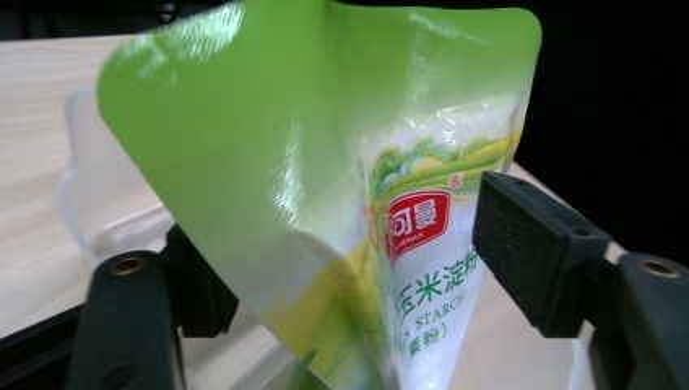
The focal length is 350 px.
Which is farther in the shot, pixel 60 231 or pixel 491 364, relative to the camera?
pixel 491 364

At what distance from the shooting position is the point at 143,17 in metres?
1.408

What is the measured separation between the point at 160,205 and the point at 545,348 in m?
0.309

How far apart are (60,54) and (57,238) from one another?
19.1 centimetres

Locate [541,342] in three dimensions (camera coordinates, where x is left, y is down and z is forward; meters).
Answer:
(-0.160, 0.119, 0.281)

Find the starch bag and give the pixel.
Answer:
[342, 212]

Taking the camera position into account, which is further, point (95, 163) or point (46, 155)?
point (46, 155)

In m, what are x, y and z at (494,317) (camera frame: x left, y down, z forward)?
(-0.122, 0.099, 0.281)

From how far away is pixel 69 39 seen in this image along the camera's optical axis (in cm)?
31.4

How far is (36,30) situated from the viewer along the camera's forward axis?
109.5 cm

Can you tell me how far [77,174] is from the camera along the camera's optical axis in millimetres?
174

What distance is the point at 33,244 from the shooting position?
7.64 inches

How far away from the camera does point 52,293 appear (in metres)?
0.182

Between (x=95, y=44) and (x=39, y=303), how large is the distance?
253 millimetres

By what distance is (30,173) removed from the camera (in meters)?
0.220

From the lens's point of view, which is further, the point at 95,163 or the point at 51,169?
the point at 51,169

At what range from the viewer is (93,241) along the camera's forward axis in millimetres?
206
